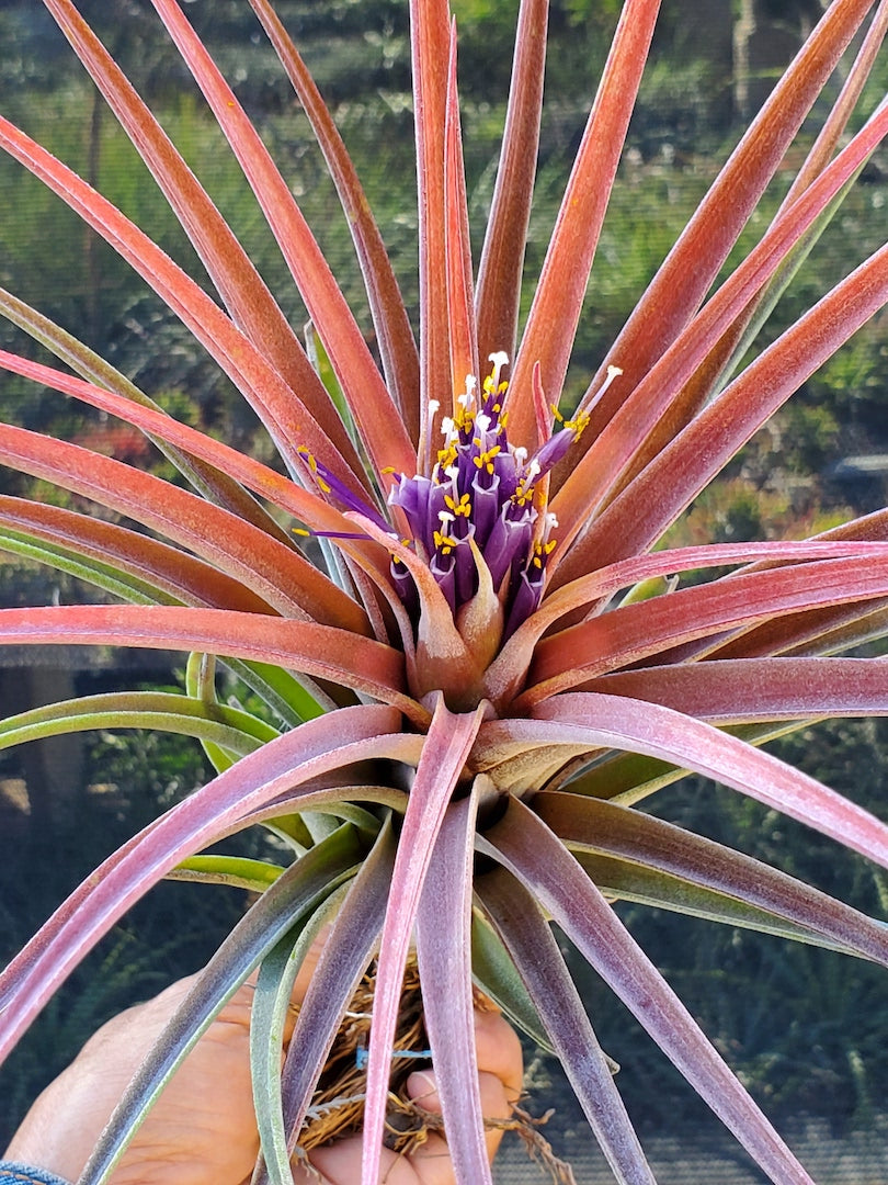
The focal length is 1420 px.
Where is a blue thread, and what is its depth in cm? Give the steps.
Pixel: (395, 1054)
Opposite edges: (354, 1058), (431, 1052)
Size in the image = √((431 − 354)² + (1058 − 1052)²) = 77 px
Physical size ≈ 1.7 cm
Distance from the camera = focal length × physical size ÷ size in the image = 1420 × 1.7 ÷ 77 = 31.4 cm
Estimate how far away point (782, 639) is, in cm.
28.3
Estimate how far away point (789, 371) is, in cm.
25.8
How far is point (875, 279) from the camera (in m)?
0.252
